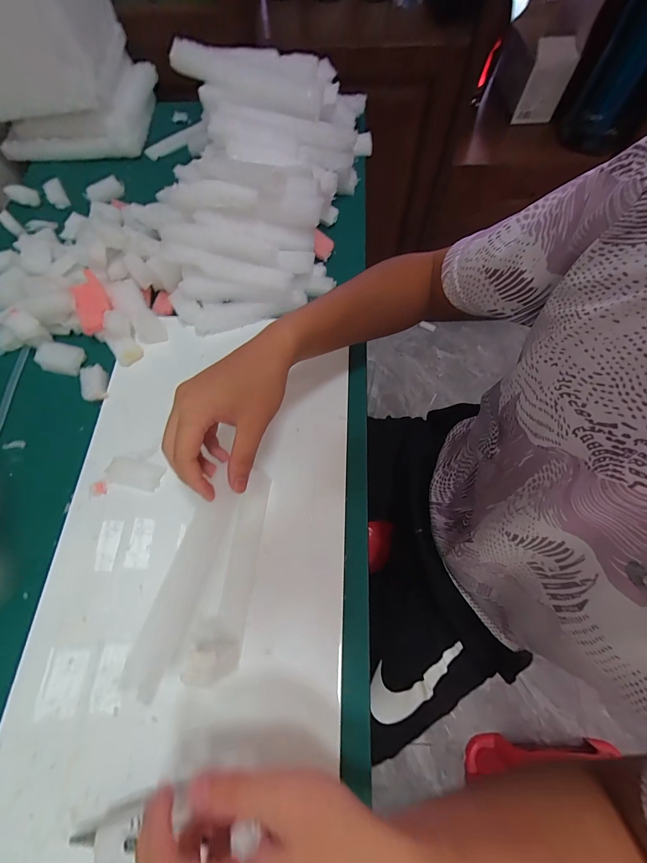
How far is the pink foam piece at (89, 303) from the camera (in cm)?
45.7
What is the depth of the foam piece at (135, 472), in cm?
39.0
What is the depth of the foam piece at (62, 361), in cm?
44.7
